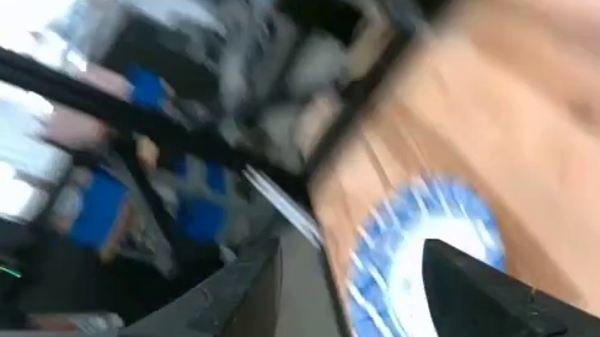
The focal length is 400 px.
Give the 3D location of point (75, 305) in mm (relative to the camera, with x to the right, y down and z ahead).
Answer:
(-1487, 912, 2650)

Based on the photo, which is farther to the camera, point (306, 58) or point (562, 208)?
point (306, 58)

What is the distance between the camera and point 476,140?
41.9 centimetres

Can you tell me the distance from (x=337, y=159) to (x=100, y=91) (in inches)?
14.53

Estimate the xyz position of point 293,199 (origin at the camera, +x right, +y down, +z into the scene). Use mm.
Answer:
(-11, 55, 698)

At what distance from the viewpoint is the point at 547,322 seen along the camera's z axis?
0.058m

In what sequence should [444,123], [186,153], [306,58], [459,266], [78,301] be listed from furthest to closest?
1. [78,301]
2. [306,58]
3. [186,153]
4. [444,123]
5. [459,266]

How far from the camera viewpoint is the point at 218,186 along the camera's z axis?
9.198ft

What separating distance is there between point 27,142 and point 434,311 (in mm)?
4287

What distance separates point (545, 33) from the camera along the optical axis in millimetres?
392

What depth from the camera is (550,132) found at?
0.346m

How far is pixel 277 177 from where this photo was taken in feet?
2.260

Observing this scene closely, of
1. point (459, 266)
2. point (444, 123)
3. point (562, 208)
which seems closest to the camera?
point (459, 266)

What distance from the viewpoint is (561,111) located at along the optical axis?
34.4cm

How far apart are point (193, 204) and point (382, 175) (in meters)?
2.312

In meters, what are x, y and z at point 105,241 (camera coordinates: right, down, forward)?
(-1.228, 0.465, 2.541)

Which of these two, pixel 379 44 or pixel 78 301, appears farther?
pixel 78 301

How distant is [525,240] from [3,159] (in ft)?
13.890

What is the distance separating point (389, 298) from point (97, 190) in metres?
2.397

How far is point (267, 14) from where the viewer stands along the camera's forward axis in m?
0.925

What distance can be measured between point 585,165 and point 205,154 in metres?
0.499

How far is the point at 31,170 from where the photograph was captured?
11.869ft

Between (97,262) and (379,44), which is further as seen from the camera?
(97,262)
